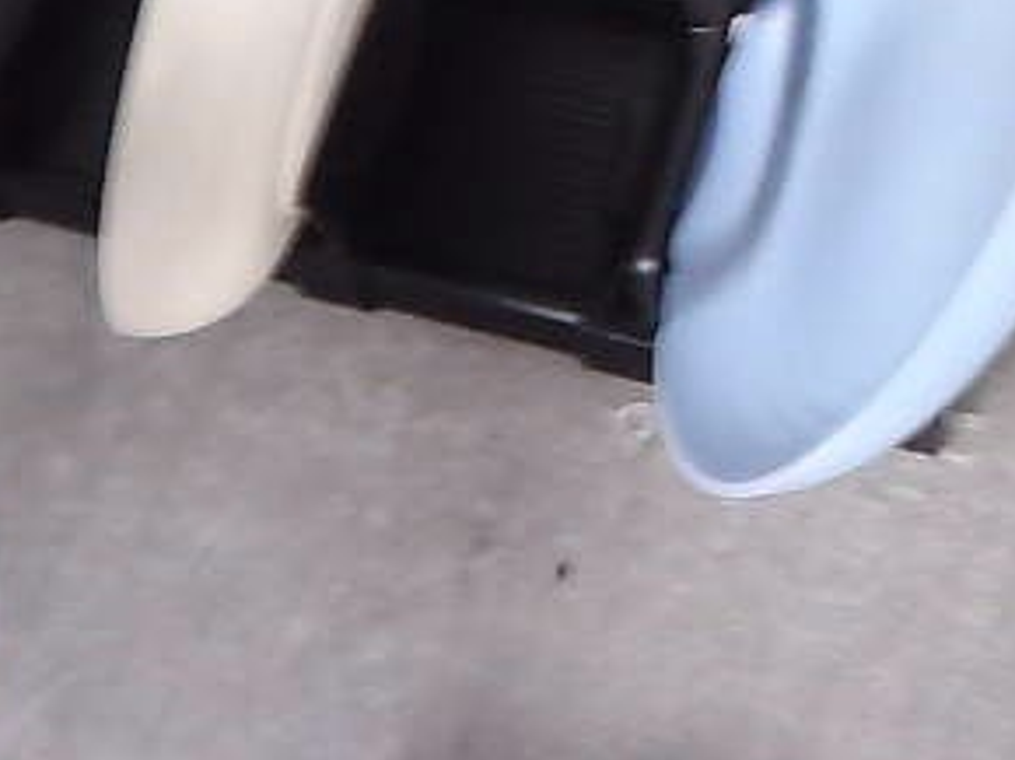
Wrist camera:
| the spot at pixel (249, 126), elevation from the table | 5.9 in |
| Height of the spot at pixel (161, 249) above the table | 5.5 in |
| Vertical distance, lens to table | 16.5 in |
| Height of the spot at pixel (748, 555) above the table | 0.0 in |
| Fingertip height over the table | 11.3 in |
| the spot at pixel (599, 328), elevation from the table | 0.8 in |
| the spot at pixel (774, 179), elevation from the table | 0.6 in |
